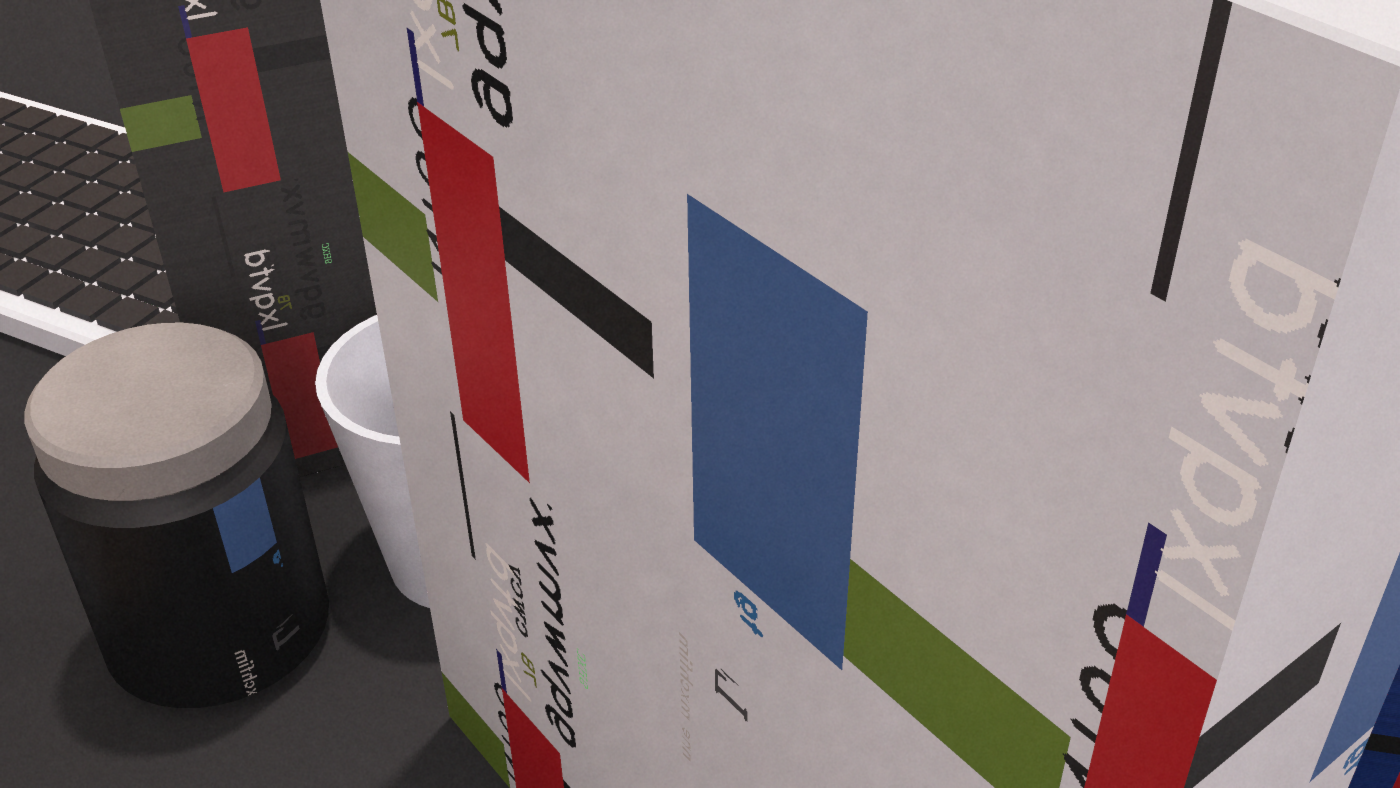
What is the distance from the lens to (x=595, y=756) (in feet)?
1.12

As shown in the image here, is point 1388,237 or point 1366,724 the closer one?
point 1388,237

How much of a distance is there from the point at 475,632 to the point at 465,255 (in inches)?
4.97

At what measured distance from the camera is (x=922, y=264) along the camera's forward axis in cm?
17.8

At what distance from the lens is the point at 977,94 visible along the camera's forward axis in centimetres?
16.0

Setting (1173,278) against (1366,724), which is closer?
(1173,278)

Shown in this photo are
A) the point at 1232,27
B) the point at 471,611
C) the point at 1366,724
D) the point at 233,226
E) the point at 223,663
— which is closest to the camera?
the point at 1232,27

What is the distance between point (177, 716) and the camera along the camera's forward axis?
1.413 ft

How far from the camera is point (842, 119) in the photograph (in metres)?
0.18

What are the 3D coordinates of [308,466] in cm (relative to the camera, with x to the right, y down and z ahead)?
(-13.3, 2.5, 50.9)

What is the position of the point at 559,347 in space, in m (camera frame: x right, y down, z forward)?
(-0.025, -0.008, 0.269)

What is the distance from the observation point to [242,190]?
44.1 centimetres

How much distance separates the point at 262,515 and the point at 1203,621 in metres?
0.29

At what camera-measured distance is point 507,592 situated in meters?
0.34

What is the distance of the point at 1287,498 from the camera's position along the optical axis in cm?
15.2

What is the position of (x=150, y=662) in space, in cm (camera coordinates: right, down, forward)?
(-15.2, 7.4, 41.4)

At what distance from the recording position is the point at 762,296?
0.686ft

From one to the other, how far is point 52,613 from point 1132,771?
377mm

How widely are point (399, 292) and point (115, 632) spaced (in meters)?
0.16

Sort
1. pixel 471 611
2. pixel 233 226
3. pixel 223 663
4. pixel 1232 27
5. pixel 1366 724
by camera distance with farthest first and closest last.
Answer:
pixel 233 226 → pixel 223 663 → pixel 471 611 → pixel 1366 724 → pixel 1232 27

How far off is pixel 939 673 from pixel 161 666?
27.6 cm

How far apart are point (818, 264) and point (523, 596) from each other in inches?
6.51
